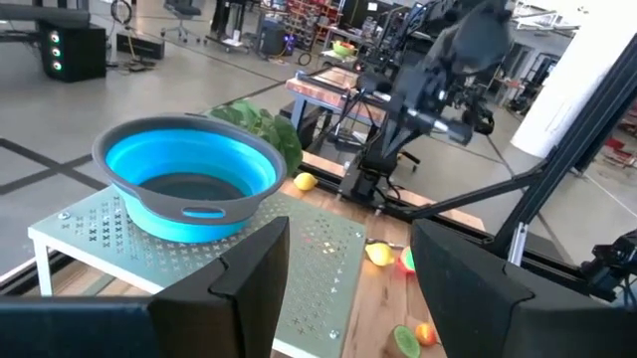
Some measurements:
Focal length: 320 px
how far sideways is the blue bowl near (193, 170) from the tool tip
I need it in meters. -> 0.183 m left
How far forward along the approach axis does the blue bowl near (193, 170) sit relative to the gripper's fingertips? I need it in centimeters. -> Approx. 31.7 cm
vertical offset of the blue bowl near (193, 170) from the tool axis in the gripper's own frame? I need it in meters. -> 0.079 m down
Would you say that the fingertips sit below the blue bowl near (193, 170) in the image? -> Yes
